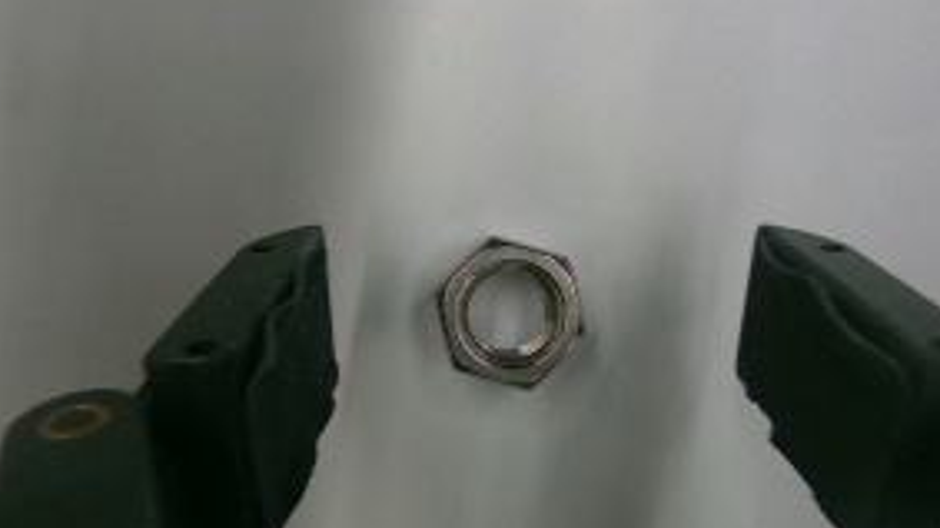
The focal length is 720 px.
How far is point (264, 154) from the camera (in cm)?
11.8
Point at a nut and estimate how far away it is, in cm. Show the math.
Pixel: (519, 363)
Edges: (439, 293), (583, 332)
Span in the image = √((583 − 439)² + (332 − 293)²) = 149 px
Physical span ≈ 2.3 cm
Distance = focal length × physical span / span in the image = 720 × 2.3 / 149 = 11.1 cm
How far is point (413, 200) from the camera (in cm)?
12.0
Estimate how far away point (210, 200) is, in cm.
11.8
